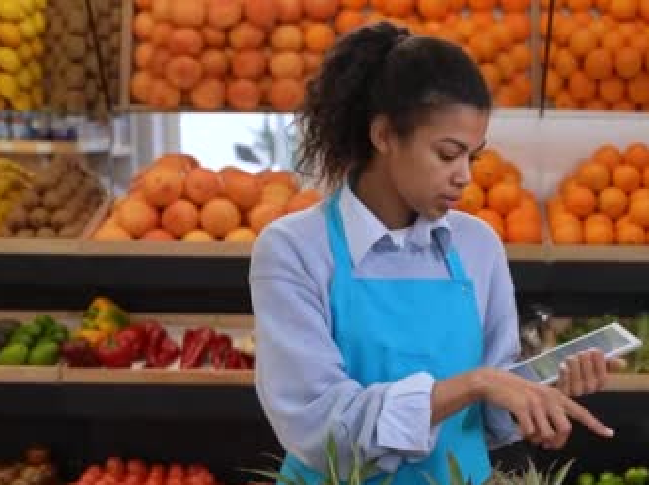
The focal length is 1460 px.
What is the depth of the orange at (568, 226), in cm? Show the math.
Edge pixels: (549, 228), (582, 228)
Real size ≈ 11.3 cm
Apparent size = 582 − 549 = 33 px
Depth = focal length × real size ÷ apparent size = 1460 × 11.3 ÷ 33 = 499.9 cm
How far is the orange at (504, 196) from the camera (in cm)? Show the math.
Edge pixels: (487, 198), (521, 198)
Real size ≈ 12.1 cm
Apparent size = 521 − 487 = 34 px
Depth = focal length × real size ÷ apparent size = 1460 × 12.1 ÷ 34 = 519.6 cm
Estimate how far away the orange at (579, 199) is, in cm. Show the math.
Edge pixels: (578, 183), (578, 216)
Real size ≈ 11.7 cm
Apparent size = 216 − 183 = 33 px
Depth = focal length × real size ÷ apparent size = 1460 × 11.7 ÷ 33 = 517.6 cm
